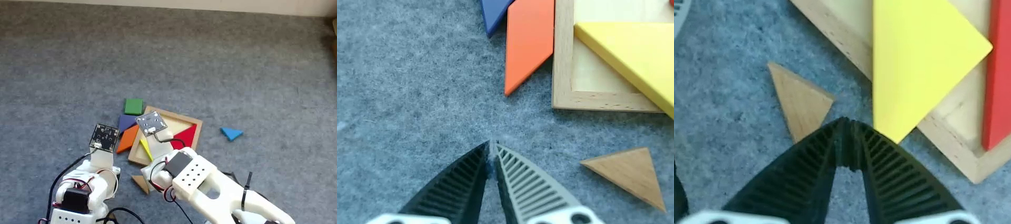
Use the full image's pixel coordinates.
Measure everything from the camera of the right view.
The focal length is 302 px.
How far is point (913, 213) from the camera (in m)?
0.08
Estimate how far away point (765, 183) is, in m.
0.09
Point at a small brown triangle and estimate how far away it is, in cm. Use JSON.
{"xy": [801, 100], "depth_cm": 13.4}
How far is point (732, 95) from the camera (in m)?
0.15
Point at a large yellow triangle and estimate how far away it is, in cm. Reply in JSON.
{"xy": [914, 52], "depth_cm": 12.3}
